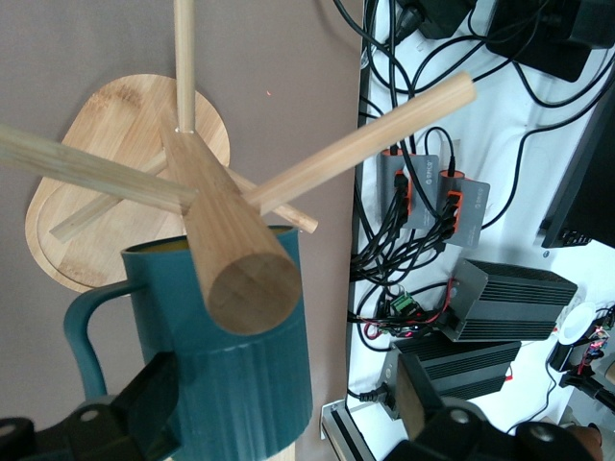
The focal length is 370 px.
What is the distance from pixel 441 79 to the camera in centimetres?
43.3

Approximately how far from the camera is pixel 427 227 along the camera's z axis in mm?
455

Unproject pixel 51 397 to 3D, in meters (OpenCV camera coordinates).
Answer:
(-0.279, 0.175, 0.398)

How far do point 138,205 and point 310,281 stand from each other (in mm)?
222

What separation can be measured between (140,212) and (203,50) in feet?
0.510

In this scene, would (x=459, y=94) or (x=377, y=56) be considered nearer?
(x=459, y=94)

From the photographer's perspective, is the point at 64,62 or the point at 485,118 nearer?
the point at 64,62

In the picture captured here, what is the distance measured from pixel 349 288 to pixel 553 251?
1.366 feet

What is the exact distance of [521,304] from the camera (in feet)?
1.950

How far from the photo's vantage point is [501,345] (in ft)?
2.042

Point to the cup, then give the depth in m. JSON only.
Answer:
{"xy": [241, 375], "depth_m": 0.145}

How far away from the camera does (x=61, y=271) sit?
1.115 ft

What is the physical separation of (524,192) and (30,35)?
61.9 cm

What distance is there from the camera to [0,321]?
0.346 meters

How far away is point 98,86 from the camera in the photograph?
0.300 meters

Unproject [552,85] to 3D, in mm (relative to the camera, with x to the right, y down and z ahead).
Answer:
(331, -204, 505)

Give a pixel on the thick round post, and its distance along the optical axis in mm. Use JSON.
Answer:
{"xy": [231, 245], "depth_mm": 91}

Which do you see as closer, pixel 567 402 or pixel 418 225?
pixel 418 225

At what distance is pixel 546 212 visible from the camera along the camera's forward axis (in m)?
0.613
